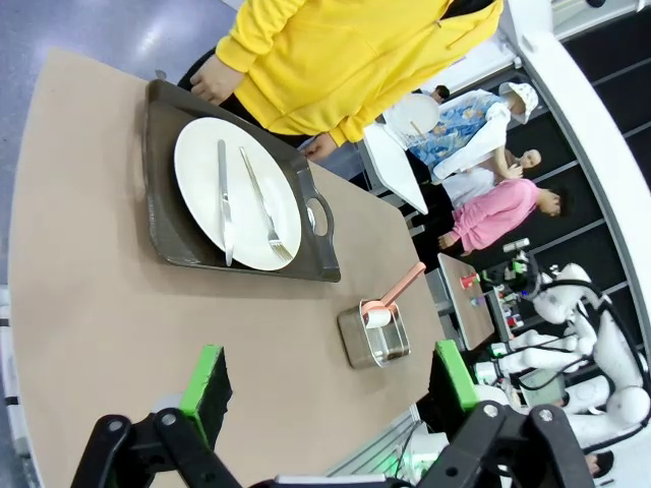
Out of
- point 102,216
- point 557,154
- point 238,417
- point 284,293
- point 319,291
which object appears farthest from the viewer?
point 557,154

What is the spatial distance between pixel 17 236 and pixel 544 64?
5.466 metres

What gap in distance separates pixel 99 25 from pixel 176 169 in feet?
5.563

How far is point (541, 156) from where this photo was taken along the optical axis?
4.135 meters

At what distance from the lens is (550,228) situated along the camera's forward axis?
13.214ft

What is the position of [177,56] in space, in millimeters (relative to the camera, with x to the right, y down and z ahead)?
(-865, -1134, 1842)

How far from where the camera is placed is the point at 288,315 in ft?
1.806

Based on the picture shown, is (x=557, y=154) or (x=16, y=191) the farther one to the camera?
(x=557, y=154)

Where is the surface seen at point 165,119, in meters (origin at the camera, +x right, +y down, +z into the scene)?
(-0.228, -0.186, 0.471)

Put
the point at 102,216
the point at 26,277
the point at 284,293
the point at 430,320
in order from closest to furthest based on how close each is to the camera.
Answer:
the point at 26,277, the point at 102,216, the point at 284,293, the point at 430,320

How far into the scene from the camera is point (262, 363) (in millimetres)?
465

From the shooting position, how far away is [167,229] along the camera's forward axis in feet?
1.365

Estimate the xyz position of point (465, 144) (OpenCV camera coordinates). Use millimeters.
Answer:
(814, -609, 1984)

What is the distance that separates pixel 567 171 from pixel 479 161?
2989 millimetres

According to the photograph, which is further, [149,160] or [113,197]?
[149,160]

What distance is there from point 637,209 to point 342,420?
4543mm

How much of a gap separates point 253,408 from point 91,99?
0.440m

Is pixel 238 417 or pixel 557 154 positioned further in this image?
pixel 557 154

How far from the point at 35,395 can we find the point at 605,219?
5.003 meters

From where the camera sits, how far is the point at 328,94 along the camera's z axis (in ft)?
2.432

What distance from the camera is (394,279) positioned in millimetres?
979

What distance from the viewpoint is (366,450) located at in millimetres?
807

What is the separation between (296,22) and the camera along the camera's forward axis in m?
0.620
